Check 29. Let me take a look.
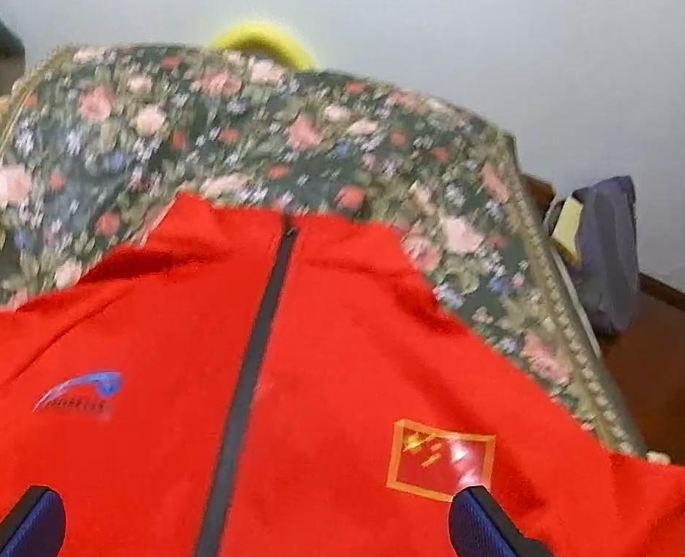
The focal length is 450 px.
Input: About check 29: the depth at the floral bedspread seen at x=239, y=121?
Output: approx. 529 millimeters
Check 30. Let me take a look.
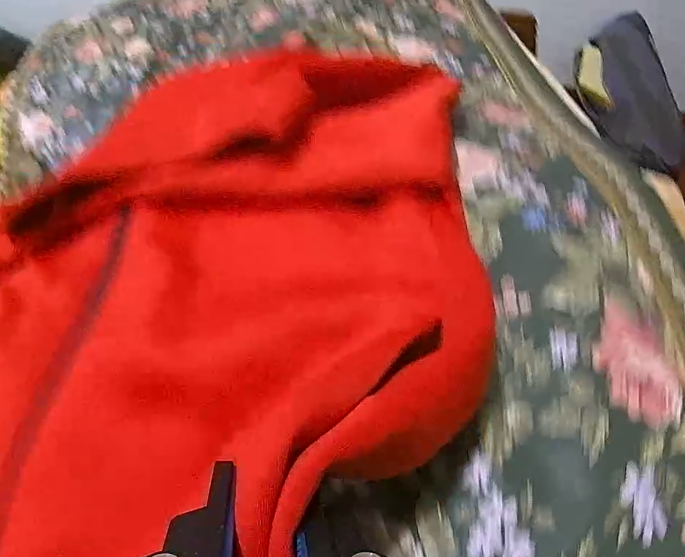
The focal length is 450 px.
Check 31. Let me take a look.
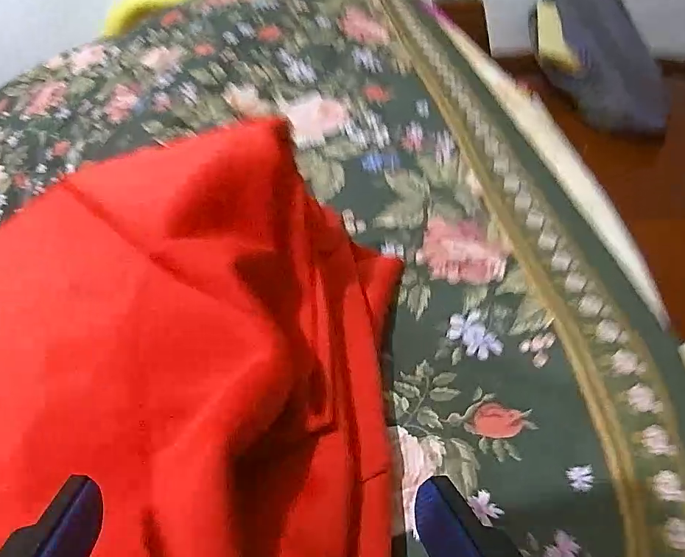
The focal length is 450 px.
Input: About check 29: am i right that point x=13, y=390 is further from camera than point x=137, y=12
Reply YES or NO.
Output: NO
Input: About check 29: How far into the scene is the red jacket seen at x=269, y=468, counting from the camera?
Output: approx. 199 millimeters
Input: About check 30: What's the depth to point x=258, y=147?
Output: approx. 243 millimeters
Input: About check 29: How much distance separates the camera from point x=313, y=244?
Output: approx. 342 millimeters
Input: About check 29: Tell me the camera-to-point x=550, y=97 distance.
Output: approx. 1182 millimeters
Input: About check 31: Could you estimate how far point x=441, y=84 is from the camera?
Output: approx. 339 millimeters
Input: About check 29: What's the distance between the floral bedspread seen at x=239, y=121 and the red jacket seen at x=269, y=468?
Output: approx. 445 millimeters
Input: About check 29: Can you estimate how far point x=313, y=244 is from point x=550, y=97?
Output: approx. 1191 millimeters
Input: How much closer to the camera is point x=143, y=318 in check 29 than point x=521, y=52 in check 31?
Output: 870 millimeters
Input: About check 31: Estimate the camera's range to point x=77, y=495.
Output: approx. 78 millimeters
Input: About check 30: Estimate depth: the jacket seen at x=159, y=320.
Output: approx. 185 millimeters
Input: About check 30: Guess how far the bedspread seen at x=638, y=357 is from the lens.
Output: approx. 164 millimeters
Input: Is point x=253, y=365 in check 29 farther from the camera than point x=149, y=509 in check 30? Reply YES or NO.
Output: YES
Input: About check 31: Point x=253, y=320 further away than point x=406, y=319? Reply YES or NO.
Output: NO
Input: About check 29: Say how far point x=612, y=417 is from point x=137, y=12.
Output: approx. 1476 millimeters
